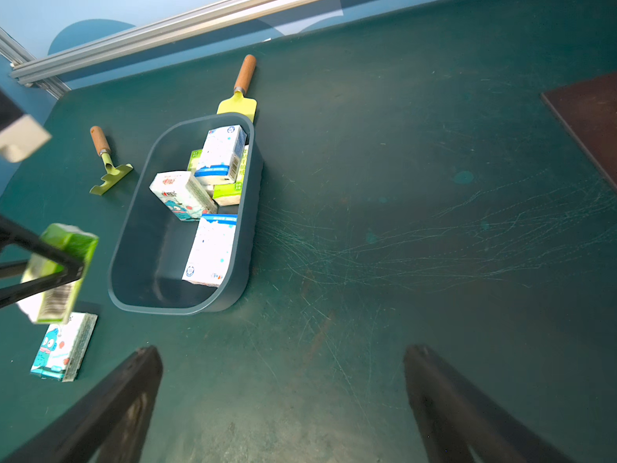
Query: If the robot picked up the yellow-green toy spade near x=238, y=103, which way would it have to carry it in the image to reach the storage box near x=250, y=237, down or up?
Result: down
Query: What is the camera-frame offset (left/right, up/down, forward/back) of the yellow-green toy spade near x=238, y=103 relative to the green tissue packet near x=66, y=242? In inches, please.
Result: right 4.4 inches / up 7.8 inches / forward 8.9 inches
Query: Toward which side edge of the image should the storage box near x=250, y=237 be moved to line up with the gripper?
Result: right
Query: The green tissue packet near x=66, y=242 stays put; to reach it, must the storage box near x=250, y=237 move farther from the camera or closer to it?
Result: closer
